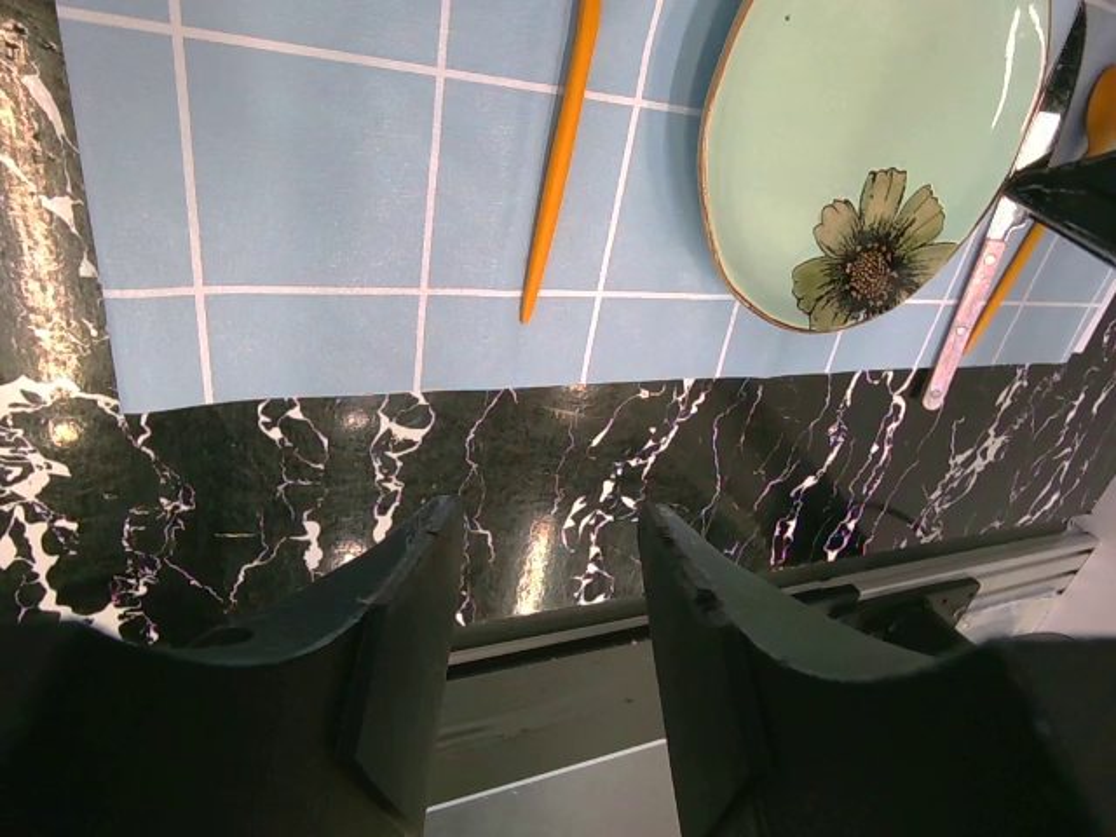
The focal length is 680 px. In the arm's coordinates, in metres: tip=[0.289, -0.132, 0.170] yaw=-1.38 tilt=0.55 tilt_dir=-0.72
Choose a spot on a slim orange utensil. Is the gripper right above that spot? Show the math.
Slim orange utensil: pixel (548, 192)
Spot straight below the gripper: (384, 286)
Offset right in the image ≈ 0.068 m
Offset up in the image ≈ 0.033 m
Image right, in the arm's axes = (cos(yaw), sin(yaw)) = (cos(-1.38), sin(-1.38)) = (0.190, -0.982)
Image up, in the arm's axes = (-sin(yaw), cos(yaw)) = (0.982, 0.190)
Move = offset right × image right + offset up × image up = 0.068 × (0.190, -0.982) + 0.033 × (0.982, 0.190) = (0.045, -0.061) m
Target = tip + move = (0.289, -0.132) + (0.045, -0.061) = (0.334, -0.193) m
Length of the move = √(0.045² + (-0.061)²) = 0.076 m
Lined up (within 0.02 m)? 0.076 ≥ 0.02, so no
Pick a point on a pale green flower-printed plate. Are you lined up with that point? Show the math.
Pale green flower-printed plate: pixel (865, 121)
Spot straight below the gripper: (384, 286)
Offset right in the image ≈ 0.230 m
Offset up in the image ≈ 0.054 m
Image right, in the arm's axes = (cos(yaw), sin(yaw)) = (cos(-1.38), sin(-1.38)) = (0.190, -0.982)
Image up, in the arm's axes = (-sin(yaw), cos(yaw)) = (0.982, 0.190)
Move = offset right × image right + offset up × image up = 0.230 × (0.190, -0.982) + 0.054 × (0.982, 0.190) = (0.097, -0.216) m
Target = tip + move = (0.289, -0.132) + (0.097, -0.216) = (0.386, -0.348) m
Length of the move = √(0.097² + (-0.216)²) = 0.237 m
Lined up (within 0.02 m)? 0.237 ≥ 0.02, so no
